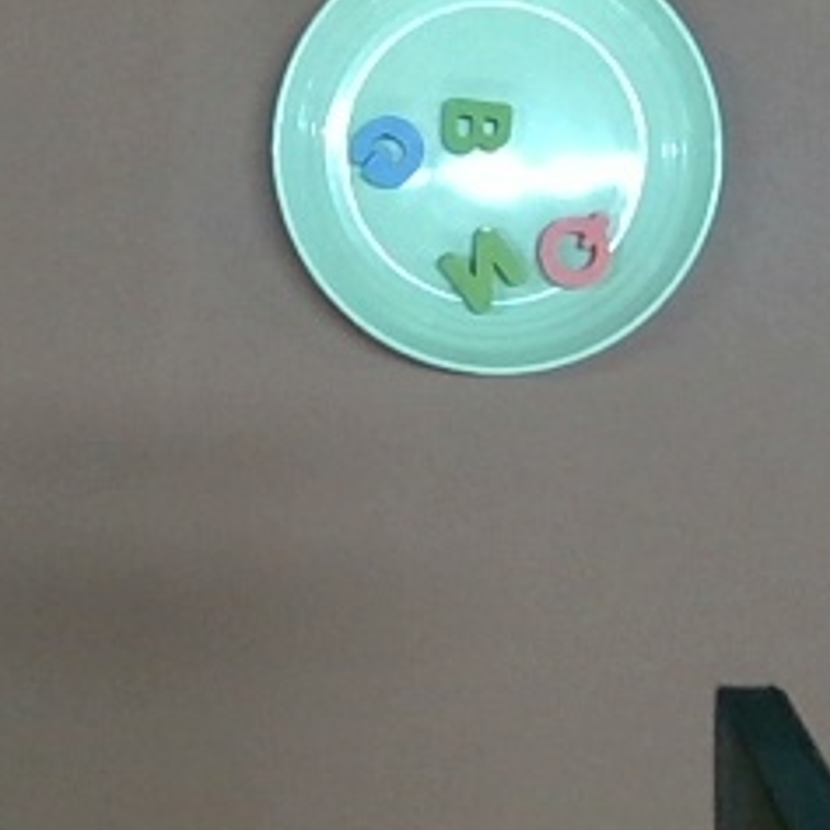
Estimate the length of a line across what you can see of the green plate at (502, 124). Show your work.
True span ≈ 19.7 cm
Opposite edges: (274, 150), (719, 150)
Apparent span = 719 − 274 = 445 px
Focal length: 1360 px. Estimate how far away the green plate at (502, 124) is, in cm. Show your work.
Depth = focal length × true span / apparent span = 1360 × 19.7 / 445 = 60.2 cm
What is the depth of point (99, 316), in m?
0.61
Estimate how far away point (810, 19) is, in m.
0.63
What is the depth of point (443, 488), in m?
0.61
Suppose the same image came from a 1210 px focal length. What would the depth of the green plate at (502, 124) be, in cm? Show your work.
Depth = focal length × true span / apparent span = 1210 × 19.7 / 445 = 53.6 cm
